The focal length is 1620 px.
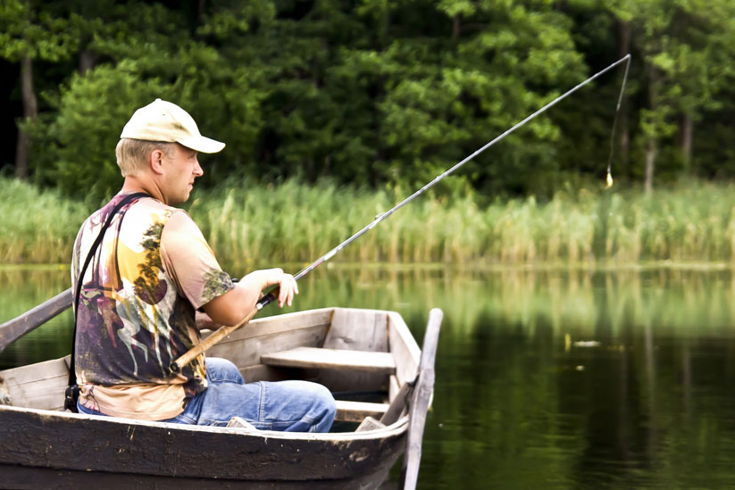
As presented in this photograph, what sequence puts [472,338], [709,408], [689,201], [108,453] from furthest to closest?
[689,201], [472,338], [709,408], [108,453]

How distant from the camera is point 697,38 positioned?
37897 millimetres

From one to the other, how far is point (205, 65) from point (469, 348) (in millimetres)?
19956

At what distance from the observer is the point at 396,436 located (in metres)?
7.13

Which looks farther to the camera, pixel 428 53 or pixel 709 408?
pixel 428 53

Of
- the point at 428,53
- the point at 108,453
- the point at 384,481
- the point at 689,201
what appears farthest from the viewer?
the point at 428,53

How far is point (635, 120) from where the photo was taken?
39.4 metres

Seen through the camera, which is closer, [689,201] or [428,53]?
[689,201]

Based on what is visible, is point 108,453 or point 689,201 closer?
point 108,453

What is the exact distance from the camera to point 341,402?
26.8 ft

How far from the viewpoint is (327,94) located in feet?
114

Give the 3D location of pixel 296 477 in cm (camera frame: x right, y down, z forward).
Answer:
(-29, 95, 663)

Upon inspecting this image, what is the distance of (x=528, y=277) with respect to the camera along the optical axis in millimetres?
23753

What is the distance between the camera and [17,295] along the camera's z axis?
59.7 ft

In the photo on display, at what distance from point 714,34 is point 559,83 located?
3.82m

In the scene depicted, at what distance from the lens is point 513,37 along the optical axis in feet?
111

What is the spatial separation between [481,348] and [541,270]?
11.3m

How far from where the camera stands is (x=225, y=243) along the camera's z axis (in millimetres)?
24625

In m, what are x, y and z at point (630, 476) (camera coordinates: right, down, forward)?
(1.30, 1.15, 8.05)

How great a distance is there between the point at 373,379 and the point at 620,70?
3106cm

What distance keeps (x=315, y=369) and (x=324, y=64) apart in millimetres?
27099

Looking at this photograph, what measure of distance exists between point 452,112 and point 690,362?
22.2 meters

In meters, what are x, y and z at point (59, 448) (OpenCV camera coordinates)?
(-1.08, 0.71, 5.63)
